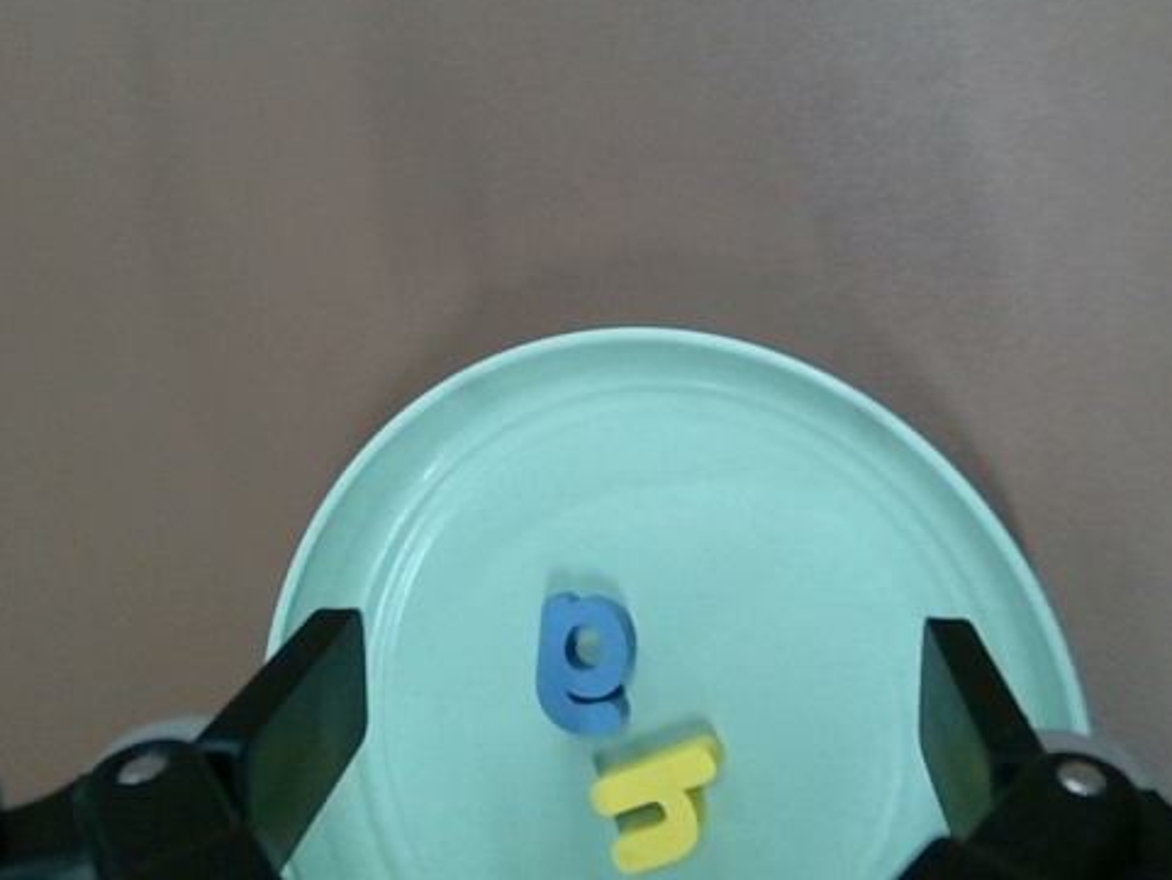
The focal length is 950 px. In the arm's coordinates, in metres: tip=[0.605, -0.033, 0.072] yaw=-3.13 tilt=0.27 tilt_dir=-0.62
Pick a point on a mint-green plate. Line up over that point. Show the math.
Mint-green plate: at (688, 476)
Spot straight below the gripper: (728, 574)
Gap right in the image ≈ -0.010 m
Gap up in the image ≈ 0.024 m
Image right, in the arm's axes = (cos(yaw), sin(yaw)) = (cos(-3.13), sin(-3.13)) = (-1.000, -0.012)
Image up, in the arm's axes = (-sin(yaw), cos(yaw)) = (0.012, -1.000)
Move = gap right * image right + gap up * image up = -0.010 * (-1.000, -0.012) + 0.024 * (0.012, -1.000) = (0.010, -0.024) m
Goal = tip + move = (0.605, -0.033) + (0.010, -0.024) = (0.615, -0.057) m
Length of the move = sqrt(0.010^2 + (-0.024)^2) = 0.026 m
Lined up to begin with (within 0.02 m)? 0.026 >= 0.02, so no
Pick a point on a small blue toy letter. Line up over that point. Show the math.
Small blue toy letter: at (581, 683)
Spot straight below the gripper: (728, 574)
Gap right in the image ≈ -0.037 m
Gap up in the image ≈ -0.027 m
Image right, in the arm's axes = (cos(yaw), sin(yaw)) = (cos(-3.13), sin(-3.13)) = (-1.000, -0.012)
Image up, in the arm's axes = (-sin(yaw), cos(yaw)) = (0.012, -1.000)
Move = gap right * image right + gap up * image up = -0.037 * (-1.000, -0.012) + (-0.027) * (0.012, -1.000) = (0.037, 0.027) m
Goal = tip + move = (0.605, -0.033) + (0.037, 0.027) = (0.642, -0.006) m
Length of the move = sqrt(0.037^2 + 0.027^2) = 0.046 m
Lined up to begin with (within 0.02 m)? 0.046 >= 0.02, so no
